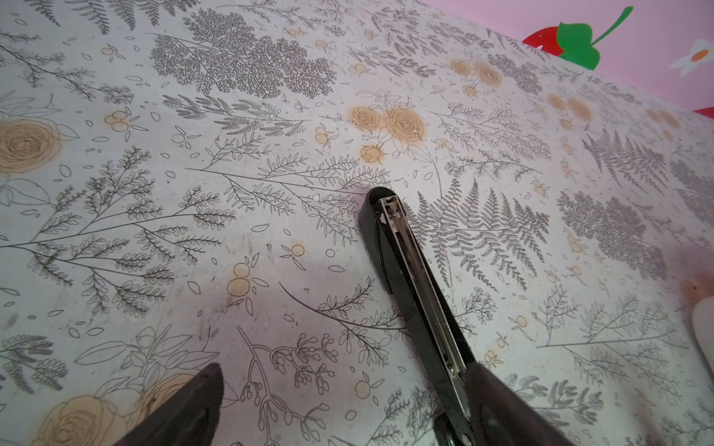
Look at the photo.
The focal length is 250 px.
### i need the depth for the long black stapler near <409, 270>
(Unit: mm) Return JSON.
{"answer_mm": 155}

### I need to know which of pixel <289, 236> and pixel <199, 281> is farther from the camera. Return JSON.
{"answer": "pixel <289, 236>"}

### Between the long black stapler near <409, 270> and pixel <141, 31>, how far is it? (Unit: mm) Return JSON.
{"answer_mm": 287}

